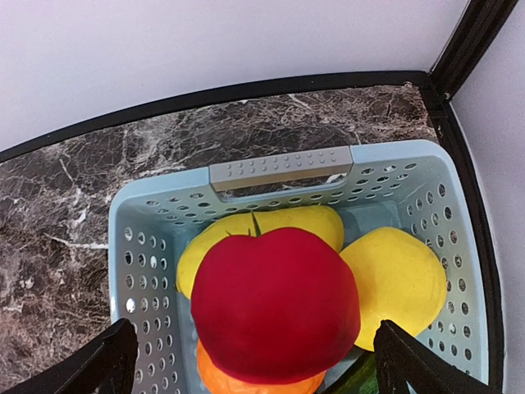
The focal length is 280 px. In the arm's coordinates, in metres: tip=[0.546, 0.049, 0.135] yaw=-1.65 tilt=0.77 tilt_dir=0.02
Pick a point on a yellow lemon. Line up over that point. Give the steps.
Yellow lemon: pixel (399, 277)
Spot straight below the gripper: (255, 340)
Gap right in the image ≈ 0.075 m
Gap up in the image ≈ 0.021 m
Image right, in the arm's axes = (cos(yaw), sin(yaw)) = (cos(-1.65), sin(-1.65)) = (-0.079, -0.997)
Image up, in the arm's axes = (-sin(yaw), cos(yaw)) = (0.997, -0.079)
Move = gap right · image right + gap up · image up = 0.075 · (-0.079, -0.997) + 0.021 · (0.997, -0.079) = (0.015, -0.076) m
Goal = tip + move = (0.546, 0.049) + (0.015, -0.076) = (0.561, -0.027) m
Distance to move = √(0.015² + (-0.076)²) = 0.077 m
Lined up before the move (within 0.02 m)? 0.077 ≥ 0.02, so no
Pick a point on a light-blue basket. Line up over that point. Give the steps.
Light-blue basket: pixel (402, 185)
Spot straight below the gripper: (255, 340)
Gap right in the image ≈ 0.098 m
Gap up in the image ≈ 0.085 m
Image right, in the arm's axes = (cos(yaw), sin(yaw)) = (cos(-1.65), sin(-1.65)) = (-0.079, -0.997)
Image up, in the arm's axes = (-sin(yaw), cos(yaw)) = (0.997, -0.079)
Move = gap right · image right + gap up · image up = 0.098 · (-0.079, -0.997) + 0.085 · (0.997, -0.079) = (0.077, -0.104) m
Goal = tip + move = (0.546, 0.049) + (0.077, -0.104) = (0.623, -0.055) m
Distance to move = √(0.077² + (-0.104)²) = 0.129 m
Lined up before the move (within 0.02 m)? 0.129 ≥ 0.02, so no
